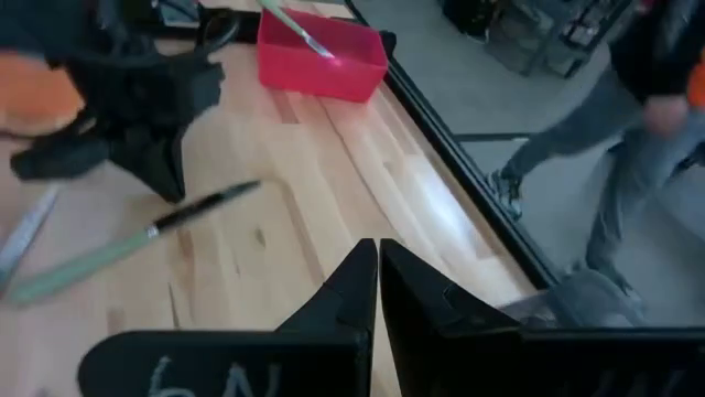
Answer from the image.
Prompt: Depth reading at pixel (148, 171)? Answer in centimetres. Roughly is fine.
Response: Close to 31 centimeters.

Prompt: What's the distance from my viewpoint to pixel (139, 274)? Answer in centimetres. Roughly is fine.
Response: 29 centimeters.

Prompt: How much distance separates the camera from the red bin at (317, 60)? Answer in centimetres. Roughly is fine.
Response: About 49 centimeters.

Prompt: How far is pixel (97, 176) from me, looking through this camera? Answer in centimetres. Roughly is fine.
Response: I'd say 34 centimeters.

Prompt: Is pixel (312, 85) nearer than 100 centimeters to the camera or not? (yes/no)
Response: yes

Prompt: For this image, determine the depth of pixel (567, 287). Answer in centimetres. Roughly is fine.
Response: The depth is 33 centimeters.

